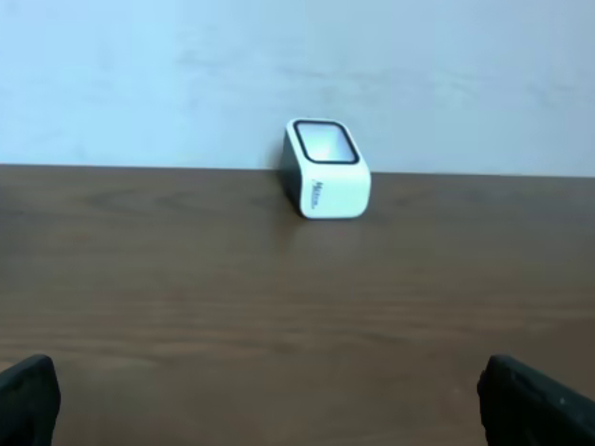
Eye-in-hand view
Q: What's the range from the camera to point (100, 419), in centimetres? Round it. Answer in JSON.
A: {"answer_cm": 26}
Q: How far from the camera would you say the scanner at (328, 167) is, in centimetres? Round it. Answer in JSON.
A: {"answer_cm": 52}
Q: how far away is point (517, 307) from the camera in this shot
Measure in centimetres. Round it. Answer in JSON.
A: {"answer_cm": 45}
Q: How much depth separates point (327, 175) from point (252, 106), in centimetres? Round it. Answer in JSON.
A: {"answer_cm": 8}
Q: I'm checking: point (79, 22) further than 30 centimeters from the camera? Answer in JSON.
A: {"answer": true}
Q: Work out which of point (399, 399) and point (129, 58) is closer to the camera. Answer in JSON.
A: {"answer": "point (399, 399)"}
